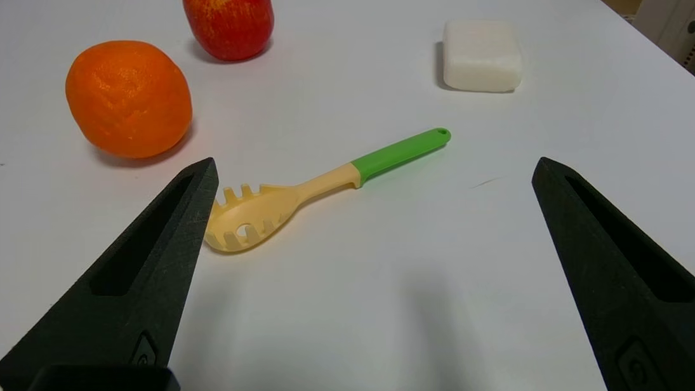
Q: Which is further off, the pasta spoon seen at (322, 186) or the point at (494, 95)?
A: The point at (494, 95).
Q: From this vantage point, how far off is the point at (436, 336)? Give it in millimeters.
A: 201 millimeters.
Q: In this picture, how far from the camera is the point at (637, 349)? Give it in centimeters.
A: 8.5 centimeters.
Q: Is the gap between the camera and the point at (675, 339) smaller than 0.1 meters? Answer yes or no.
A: Yes.
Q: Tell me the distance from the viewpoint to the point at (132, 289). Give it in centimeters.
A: 8.4 centimeters.
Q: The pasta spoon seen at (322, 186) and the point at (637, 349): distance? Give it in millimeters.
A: 192 millimeters.
